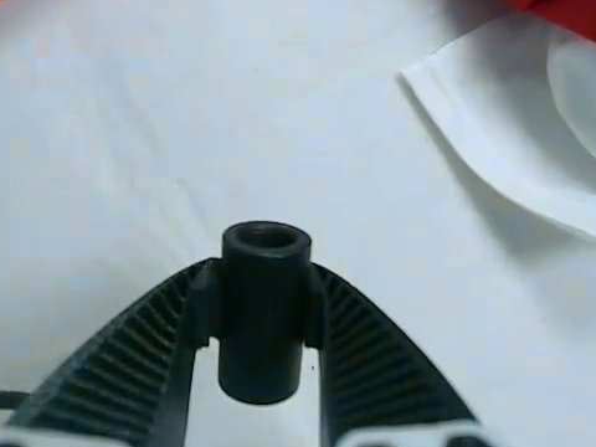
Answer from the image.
Query: Looking at this photo, what's the depth of the sleeve seen at (265, 328) (centimetres)? Reply in plain English.
Result: It's 13.1 centimeters away.
Query: Camera distance of the spot at pixel (595, 98) (centimetres)? Reply in plain English.
Result: It's roughly 20.5 centimeters from the lens.
Query: what depth is the spot at pixel (381, 286) at
Answer in centimetres. Reply in plain English.
Result: The spot at pixel (381, 286) sits about 21.6 centimeters away.
